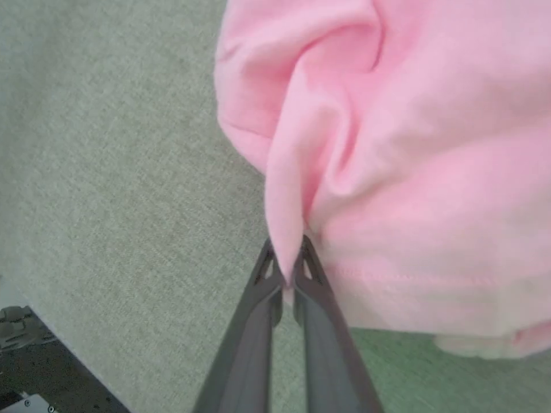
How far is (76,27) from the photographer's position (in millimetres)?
147

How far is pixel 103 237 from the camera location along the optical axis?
0.454 ft

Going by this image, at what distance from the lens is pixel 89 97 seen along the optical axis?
142 mm

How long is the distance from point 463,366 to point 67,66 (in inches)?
8.91

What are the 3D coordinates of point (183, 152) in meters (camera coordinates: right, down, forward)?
(-0.041, -0.024, 0.130)

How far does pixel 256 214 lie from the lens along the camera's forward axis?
12.1 centimetres

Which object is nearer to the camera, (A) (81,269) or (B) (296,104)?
(B) (296,104)

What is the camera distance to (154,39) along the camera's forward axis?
138 millimetres

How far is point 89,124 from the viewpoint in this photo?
5.55 inches

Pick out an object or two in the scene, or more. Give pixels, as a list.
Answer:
- garment [440,172]

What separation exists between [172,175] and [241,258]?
0.049 meters

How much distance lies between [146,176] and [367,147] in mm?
99

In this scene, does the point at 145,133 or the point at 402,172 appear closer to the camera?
the point at 402,172

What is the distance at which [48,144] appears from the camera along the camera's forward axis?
0.481ft

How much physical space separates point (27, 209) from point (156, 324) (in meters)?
0.094

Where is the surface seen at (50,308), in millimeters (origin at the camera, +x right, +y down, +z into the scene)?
(-117, 53, 149)

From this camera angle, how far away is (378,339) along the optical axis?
0.109 meters

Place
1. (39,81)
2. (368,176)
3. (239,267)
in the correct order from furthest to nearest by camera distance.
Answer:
1. (39,81)
2. (239,267)
3. (368,176)
